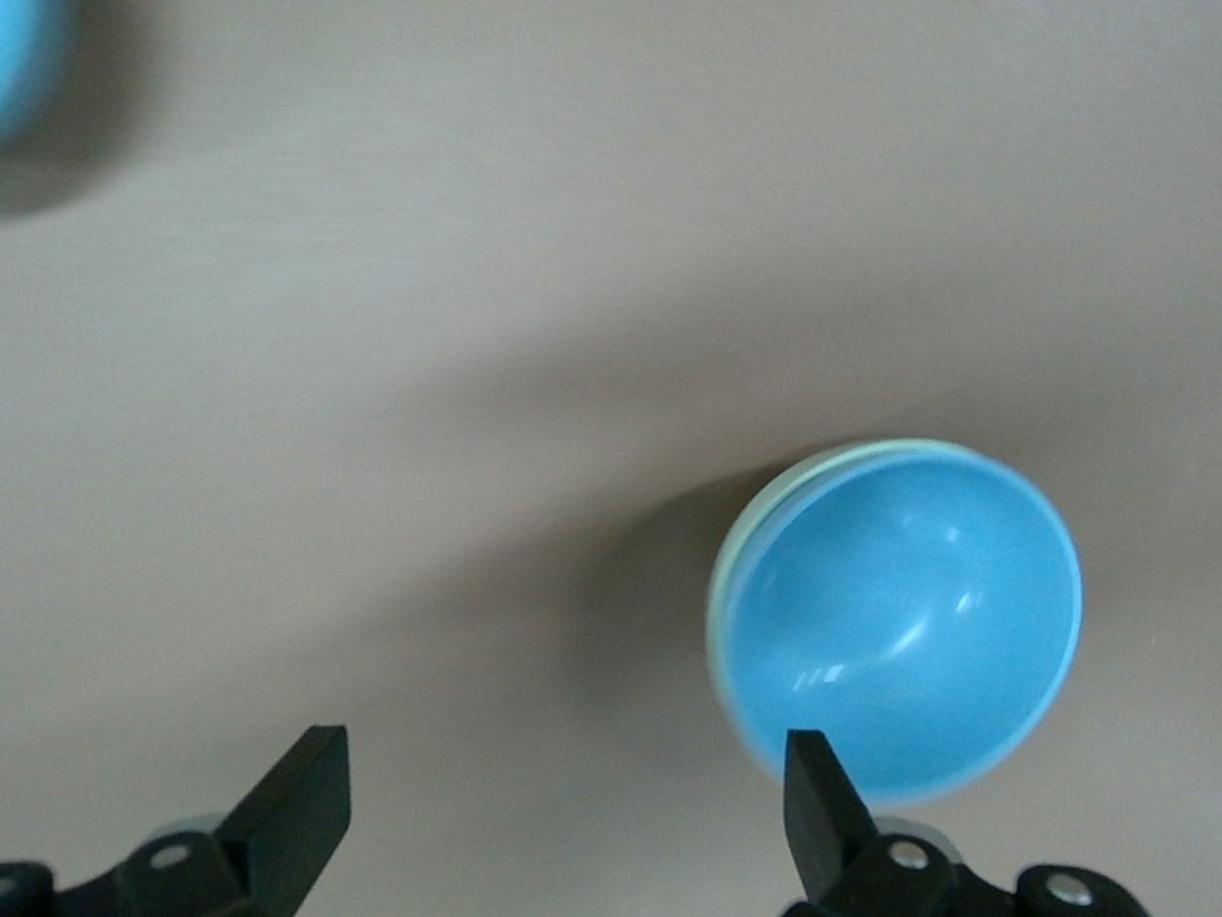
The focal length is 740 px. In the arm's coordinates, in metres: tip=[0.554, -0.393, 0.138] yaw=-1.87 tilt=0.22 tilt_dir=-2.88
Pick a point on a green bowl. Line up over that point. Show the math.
Green bowl: pixel (747, 518)
Where the gripper would land: (547, 515)
Error right in the picture ≈ 0.078 m
Error up in the picture ≈ 0.005 m
Picture right, in the arm's axes = (cos(yaw), sin(yaw)) = (cos(-1.87), sin(-1.87)) = (-0.295, -0.956)
Picture up, in the arm's axes = (-sin(yaw), cos(yaw)) = (0.956, -0.295)
Move = error right * picture right + error up * picture up = 0.078 * (-0.295, -0.956) + 0.005 * (0.956, -0.295) = (-0.018, -0.076) m
Goal = tip + move = (0.554, -0.393) + (-0.018, -0.076) = (0.536, -0.469) m
Distance to move = sqrt((-0.018)^2 + (-0.076)^2) = 0.078 m
Lined up before moving (within 0.02 m)? 0.078 >= 0.02, so no
